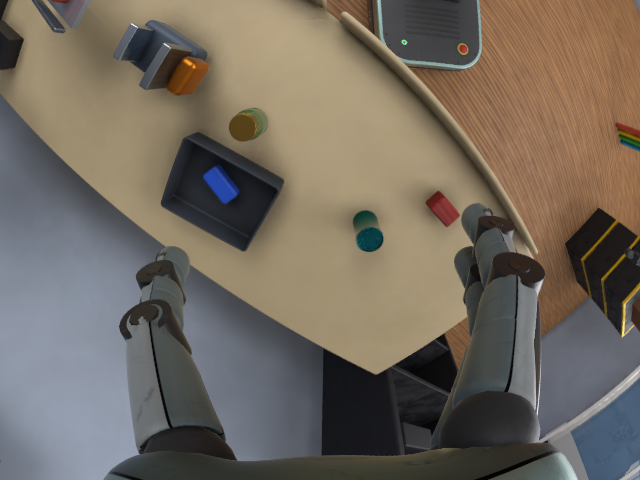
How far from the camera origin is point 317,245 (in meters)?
0.533

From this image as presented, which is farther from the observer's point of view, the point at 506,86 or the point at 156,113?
the point at 506,86

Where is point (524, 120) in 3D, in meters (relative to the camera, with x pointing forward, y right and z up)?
(1.117, 1.084, 0.633)

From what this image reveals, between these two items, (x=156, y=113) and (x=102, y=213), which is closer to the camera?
(x=156, y=113)

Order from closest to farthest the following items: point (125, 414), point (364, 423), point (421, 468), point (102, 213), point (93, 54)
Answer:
1. point (421, 468)
2. point (93, 54)
3. point (125, 414)
4. point (364, 423)
5. point (102, 213)

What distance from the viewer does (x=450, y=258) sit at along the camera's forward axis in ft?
1.782

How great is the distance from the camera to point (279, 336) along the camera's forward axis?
3.737ft

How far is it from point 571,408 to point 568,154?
2.008 meters

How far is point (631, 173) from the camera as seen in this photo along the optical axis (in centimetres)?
115.4

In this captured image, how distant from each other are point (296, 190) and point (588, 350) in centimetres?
280.6

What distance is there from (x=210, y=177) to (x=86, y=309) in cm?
61.4

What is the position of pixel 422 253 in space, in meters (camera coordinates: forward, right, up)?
(0.538, 0.206, -0.027)

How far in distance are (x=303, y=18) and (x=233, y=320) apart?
99.7 centimetres

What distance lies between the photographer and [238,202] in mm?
485

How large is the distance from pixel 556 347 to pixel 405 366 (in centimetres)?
182.8

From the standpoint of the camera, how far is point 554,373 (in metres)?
1.686

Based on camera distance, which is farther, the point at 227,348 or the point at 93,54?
the point at 227,348

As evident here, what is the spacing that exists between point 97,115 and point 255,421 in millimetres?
949

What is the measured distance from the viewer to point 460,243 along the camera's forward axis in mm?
525

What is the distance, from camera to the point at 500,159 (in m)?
1.239

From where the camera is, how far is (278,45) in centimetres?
35.5

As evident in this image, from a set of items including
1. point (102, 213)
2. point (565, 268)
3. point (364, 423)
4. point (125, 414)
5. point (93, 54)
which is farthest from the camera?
point (565, 268)

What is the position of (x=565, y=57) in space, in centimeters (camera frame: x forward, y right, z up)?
(88.8, 136.5, 101.5)
